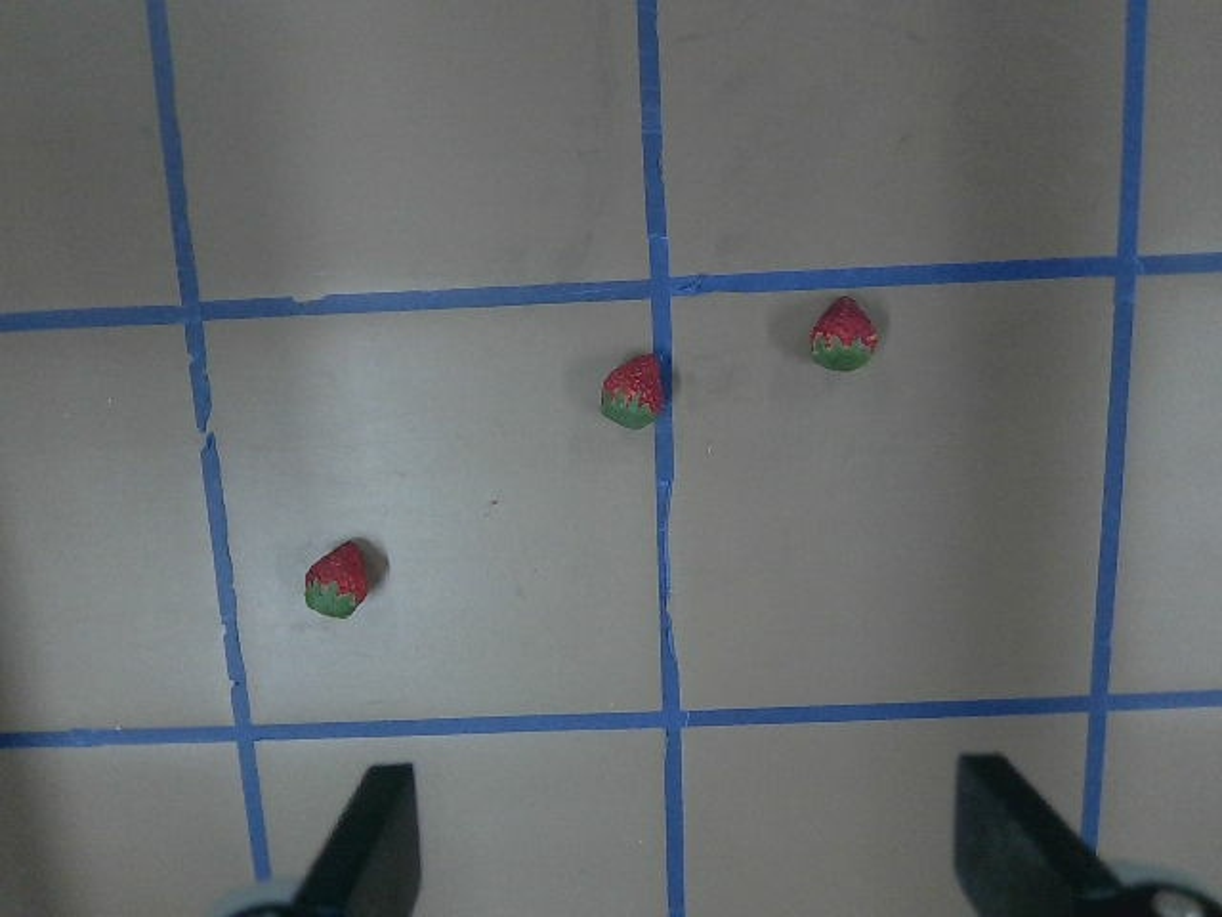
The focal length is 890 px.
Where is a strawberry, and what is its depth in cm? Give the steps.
Location: (842, 335)
Edges: (819, 363), (865, 317)
Apparent span = √((865 - 819)² + (363 - 317)²) = 65 px
Real span ≈ 3.1 cm
Distance from the camera = focal length × real span / apparent span = 890 × 3.1 / 65 = 42.4 cm
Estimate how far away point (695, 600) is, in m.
0.487
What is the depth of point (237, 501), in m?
0.479
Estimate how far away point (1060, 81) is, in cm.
43.2
